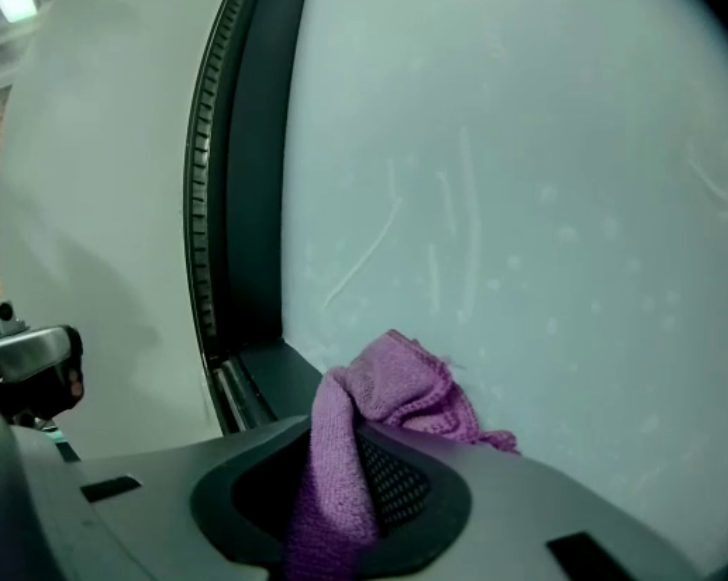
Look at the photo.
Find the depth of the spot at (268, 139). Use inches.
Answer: 7.0 inches.
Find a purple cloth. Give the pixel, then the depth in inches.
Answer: (378, 404), 3.8 inches
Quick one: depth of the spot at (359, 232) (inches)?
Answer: 5.0 inches.
